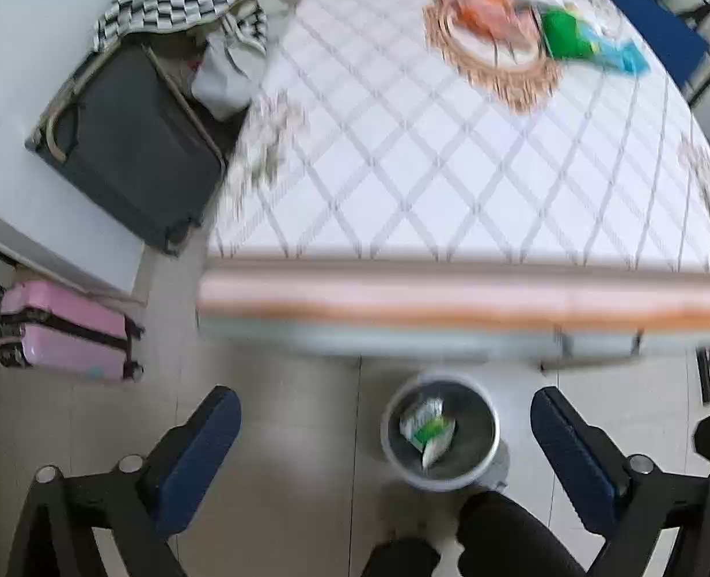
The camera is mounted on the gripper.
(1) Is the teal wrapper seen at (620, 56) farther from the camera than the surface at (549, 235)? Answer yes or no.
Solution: Yes.
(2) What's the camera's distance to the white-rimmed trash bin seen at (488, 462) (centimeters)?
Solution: Around 61 cm.
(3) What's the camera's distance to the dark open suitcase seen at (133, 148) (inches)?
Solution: Around 32 in.
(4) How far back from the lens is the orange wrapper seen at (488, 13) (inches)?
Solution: Around 14 in.
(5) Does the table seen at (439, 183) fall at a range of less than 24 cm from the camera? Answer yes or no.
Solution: No.
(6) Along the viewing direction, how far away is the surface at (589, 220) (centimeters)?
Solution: Around 28 cm.
